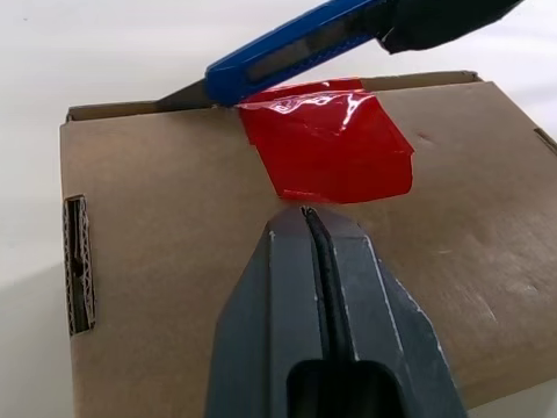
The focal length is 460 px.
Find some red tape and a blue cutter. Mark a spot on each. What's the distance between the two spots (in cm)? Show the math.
Red tape: at (328, 145), depth ≈ 12.6 cm
Blue cutter: at (332, 29), depth ≈ 13.0 cm
Difference across the image ≈ 3.4 cm
Depth difference = 13.0 − 12.6 = 0.4 cm
Total distance = √(difference across the image² + depth difference²) = √(3.4² + 0.4²) = 3.4 cm
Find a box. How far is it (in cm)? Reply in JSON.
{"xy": [514, 251], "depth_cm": 11.0}
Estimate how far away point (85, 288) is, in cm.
9.4
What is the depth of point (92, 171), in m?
0.115
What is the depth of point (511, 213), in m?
0.119
